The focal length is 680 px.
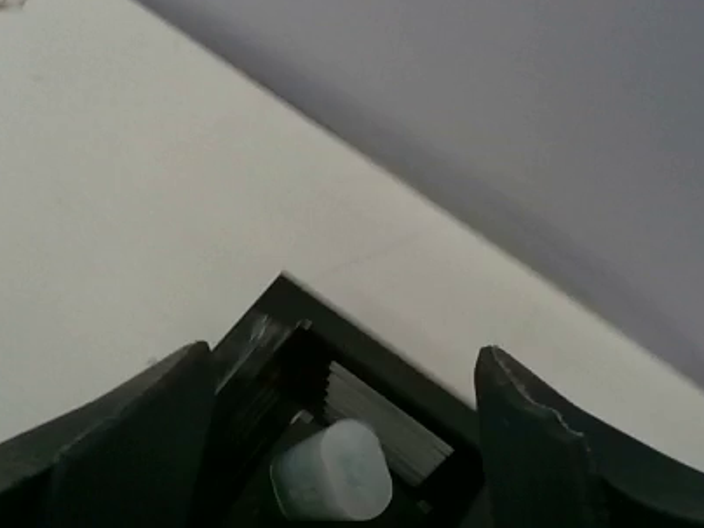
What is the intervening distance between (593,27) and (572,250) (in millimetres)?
138

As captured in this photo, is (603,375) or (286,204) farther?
(286,204)

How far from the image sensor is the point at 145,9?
1.443ft

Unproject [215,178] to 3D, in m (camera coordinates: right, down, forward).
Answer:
(-0.076, -0.048, 0.387)

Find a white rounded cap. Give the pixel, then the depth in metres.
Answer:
[328, 469], 0.213 metres

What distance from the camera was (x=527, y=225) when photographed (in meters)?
0.38

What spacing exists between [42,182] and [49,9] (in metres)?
0.13

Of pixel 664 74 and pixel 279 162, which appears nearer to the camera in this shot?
pixel 664 74

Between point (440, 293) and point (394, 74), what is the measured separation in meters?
0.12

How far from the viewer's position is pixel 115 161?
0.39 m

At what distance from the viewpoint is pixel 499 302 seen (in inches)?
14.40

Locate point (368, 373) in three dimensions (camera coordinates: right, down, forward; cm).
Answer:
(0.5, 3.4, 21.1)

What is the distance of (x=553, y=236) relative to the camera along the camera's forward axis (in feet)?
1.23

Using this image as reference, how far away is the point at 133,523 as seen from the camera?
10.3cm

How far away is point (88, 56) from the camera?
419mm

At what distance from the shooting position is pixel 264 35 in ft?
1.34

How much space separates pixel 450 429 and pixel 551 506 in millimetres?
113

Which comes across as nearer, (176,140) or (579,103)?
(579,103)
